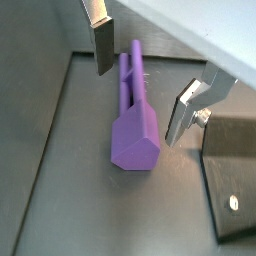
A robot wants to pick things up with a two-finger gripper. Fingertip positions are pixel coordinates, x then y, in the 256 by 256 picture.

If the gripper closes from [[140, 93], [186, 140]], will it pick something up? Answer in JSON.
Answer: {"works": false, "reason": "misses"}

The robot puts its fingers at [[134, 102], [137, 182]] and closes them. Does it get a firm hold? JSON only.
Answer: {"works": true}

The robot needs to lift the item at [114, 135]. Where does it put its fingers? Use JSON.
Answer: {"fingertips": [[117, 110], [160, 169]]}

